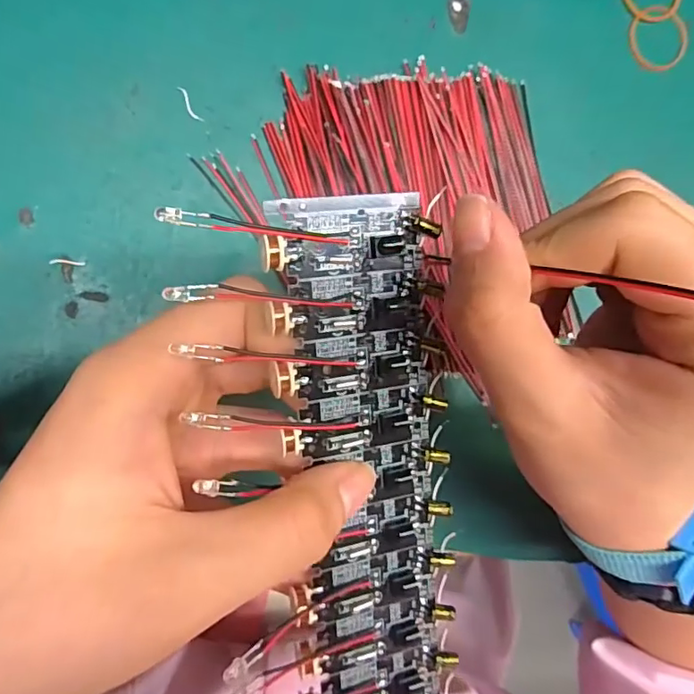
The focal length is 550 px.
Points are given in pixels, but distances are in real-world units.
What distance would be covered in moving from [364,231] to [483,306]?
0.04 meters

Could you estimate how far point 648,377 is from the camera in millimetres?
129

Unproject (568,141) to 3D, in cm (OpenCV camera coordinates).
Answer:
(10.9, -10.2, 28.0)

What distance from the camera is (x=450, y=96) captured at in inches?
9.82

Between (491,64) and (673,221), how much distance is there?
185 mm

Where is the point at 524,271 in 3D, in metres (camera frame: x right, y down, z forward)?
(0.040, -0.017, 0.129)

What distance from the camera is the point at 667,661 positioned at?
0.851 ft

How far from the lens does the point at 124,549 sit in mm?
112

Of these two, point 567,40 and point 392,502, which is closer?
point 392,502

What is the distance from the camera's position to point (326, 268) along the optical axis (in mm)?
138

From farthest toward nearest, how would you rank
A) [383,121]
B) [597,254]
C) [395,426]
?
[383,121]
[395,426]
[597,254]

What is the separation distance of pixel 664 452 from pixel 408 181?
6.17 inches

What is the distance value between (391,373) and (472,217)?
0.05 meters

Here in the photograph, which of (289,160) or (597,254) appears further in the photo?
(289,160)

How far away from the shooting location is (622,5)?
282mm

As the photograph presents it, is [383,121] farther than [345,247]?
Yes

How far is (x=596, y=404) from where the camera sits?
134 mm

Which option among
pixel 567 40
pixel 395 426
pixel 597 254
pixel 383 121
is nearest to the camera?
pixel 597 254

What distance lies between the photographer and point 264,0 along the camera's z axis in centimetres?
24.5

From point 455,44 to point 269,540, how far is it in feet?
0.81

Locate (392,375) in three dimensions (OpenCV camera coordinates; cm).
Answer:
(1.2, 0.8, 15.0)

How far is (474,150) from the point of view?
0.838 ft

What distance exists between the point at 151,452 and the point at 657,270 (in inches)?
4.49
